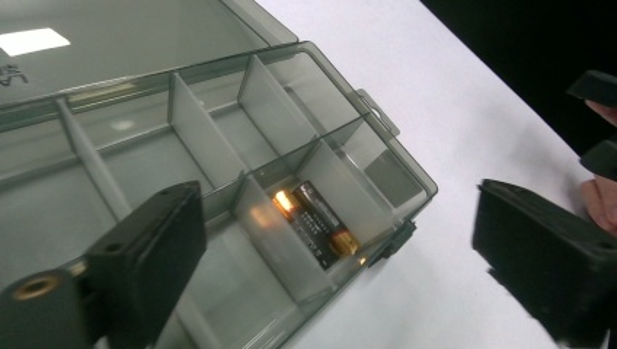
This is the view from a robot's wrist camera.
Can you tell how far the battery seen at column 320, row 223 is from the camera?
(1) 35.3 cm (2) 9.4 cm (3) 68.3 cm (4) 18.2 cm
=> 4
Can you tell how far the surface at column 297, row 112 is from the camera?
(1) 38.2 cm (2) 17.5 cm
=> 2
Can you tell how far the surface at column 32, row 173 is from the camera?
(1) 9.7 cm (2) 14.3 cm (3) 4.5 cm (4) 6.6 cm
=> 2
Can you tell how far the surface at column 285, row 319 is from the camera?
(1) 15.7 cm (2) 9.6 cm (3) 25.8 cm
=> 1
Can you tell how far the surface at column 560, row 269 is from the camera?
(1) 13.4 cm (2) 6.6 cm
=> 2
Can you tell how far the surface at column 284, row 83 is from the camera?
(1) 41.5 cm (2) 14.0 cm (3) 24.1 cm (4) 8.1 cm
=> 3
